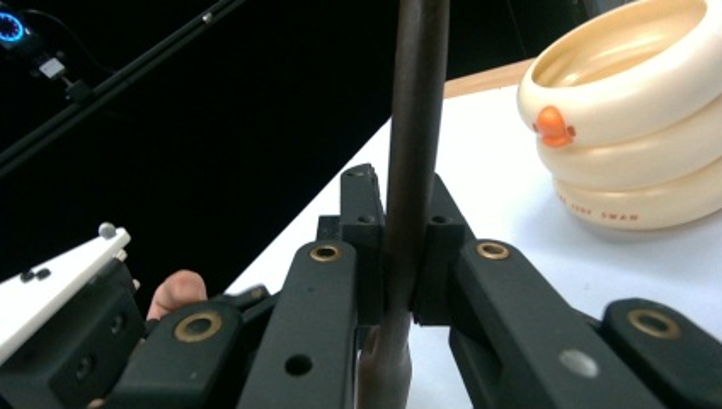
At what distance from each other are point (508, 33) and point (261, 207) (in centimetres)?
102.5

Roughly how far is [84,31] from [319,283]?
1.155m

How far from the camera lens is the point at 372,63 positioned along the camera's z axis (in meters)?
1.357

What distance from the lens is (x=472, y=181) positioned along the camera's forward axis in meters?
0.348

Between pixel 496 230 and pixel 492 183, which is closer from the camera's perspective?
pixel 496 230

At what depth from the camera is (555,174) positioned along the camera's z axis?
0.224 meters

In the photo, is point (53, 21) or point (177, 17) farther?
point (177, 17)

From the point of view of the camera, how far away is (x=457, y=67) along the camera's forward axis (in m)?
1.453

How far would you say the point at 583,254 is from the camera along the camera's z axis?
22.5cm

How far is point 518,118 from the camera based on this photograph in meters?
0.382

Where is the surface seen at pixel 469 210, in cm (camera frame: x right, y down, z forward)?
(9.4, 0.6, 32.1)

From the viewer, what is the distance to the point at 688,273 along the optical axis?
18.3 cm

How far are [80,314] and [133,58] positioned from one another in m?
1.039

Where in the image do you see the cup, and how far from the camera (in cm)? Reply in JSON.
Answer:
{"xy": [630, 128], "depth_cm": 17.1}

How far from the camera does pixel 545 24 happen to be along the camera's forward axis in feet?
4.323

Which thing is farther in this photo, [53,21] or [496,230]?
[53,21]

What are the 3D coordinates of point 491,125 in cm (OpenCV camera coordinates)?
(14.2, -8.6, 40.2)

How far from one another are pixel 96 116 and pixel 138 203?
0.807 ft
